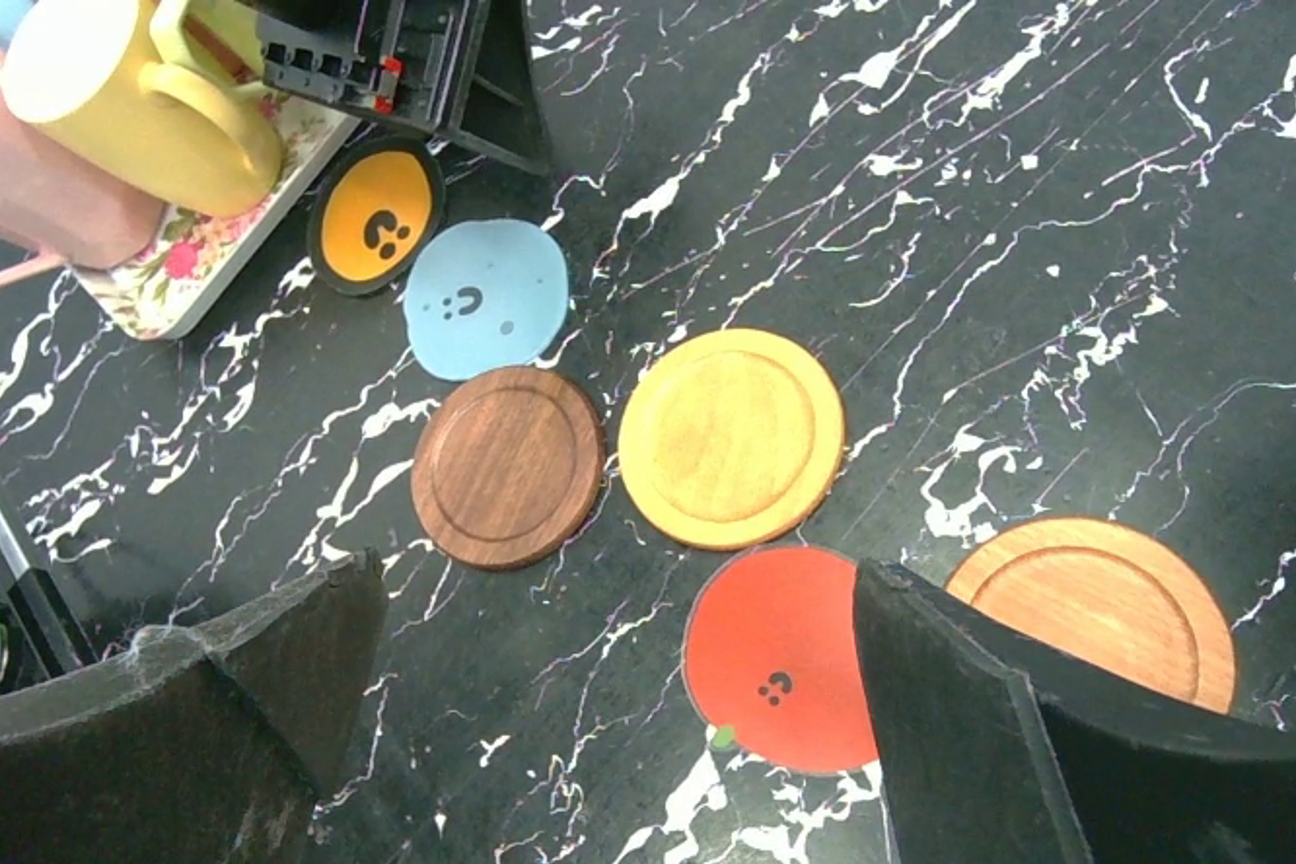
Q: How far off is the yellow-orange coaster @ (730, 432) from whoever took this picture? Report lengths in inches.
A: 13.0 inches
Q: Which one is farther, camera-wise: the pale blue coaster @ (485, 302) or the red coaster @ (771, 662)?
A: the pale blue coaster
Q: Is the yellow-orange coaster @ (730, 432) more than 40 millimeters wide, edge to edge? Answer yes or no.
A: yes
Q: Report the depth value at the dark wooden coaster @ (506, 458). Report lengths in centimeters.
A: 36.0 centimeters
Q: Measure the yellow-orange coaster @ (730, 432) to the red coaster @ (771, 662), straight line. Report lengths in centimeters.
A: 8.9 centimeters
